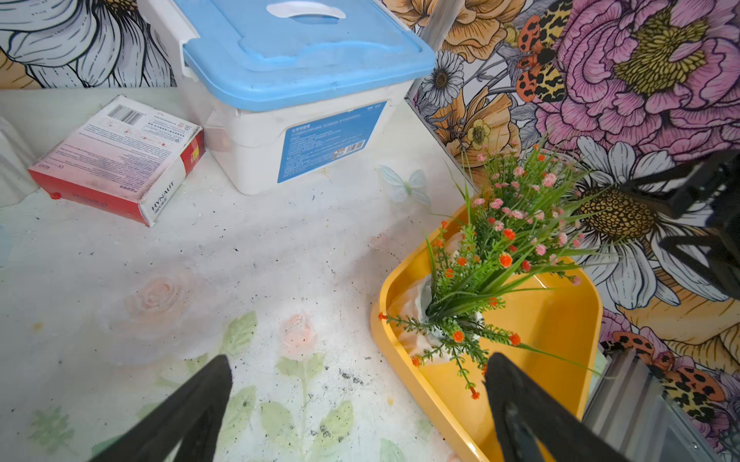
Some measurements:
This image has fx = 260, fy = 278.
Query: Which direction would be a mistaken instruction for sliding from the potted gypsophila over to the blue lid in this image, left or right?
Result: right
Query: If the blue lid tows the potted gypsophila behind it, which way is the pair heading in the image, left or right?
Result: left
